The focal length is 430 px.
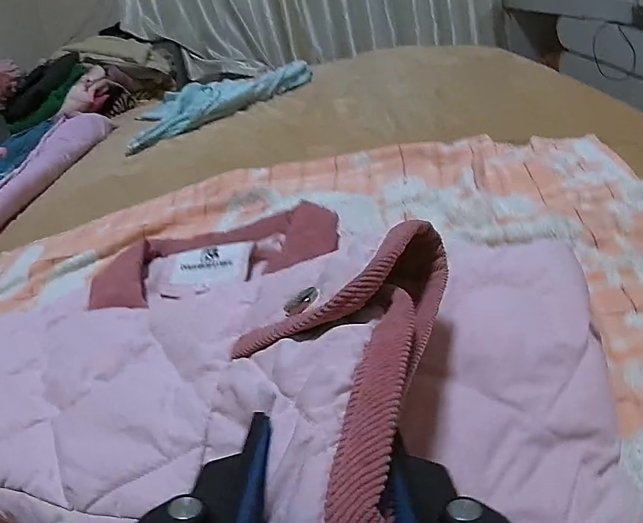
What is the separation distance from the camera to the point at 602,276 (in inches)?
10.77

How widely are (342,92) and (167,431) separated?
920 millimetres

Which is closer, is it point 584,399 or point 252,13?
point 584,399

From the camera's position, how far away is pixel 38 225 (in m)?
0.73

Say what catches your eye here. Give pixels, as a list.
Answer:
- jacket (62, 400)

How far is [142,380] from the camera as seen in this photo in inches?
6.27

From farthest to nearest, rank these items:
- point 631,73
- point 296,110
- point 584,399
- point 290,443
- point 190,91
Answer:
point 631,73
point 190,91
point 296,110
point 584,399
point 290,443

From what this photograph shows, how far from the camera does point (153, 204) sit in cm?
59.7

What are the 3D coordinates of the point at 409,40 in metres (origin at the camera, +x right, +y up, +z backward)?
(0.524, 1.364, -2.329)

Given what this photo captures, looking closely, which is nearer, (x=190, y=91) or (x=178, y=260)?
(x=178, y=260)

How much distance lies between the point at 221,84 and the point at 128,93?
3.643 feet

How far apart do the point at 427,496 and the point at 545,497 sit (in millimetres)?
92

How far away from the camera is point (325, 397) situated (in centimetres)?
11.3

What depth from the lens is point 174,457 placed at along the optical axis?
0.13 m

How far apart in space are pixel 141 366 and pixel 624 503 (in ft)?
0.70

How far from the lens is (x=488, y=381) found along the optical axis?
0.570 feet

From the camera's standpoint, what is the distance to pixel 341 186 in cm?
47.6

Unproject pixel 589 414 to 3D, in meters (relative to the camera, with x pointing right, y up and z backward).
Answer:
(0.116, -0.062, -0.149)
